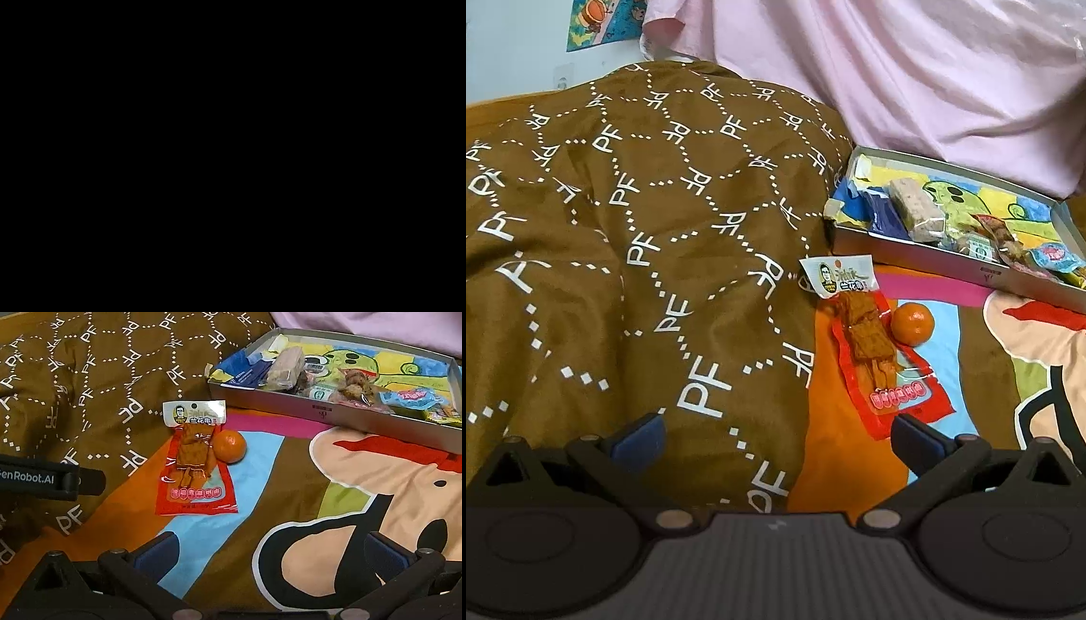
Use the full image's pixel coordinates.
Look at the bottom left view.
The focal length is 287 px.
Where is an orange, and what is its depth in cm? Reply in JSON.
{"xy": [229, 446], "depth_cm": 30.3}
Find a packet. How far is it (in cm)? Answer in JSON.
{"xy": [195, 465], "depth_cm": 30.1}
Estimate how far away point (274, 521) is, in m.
0.257
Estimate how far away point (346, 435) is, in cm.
32.9
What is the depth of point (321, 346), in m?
0.514
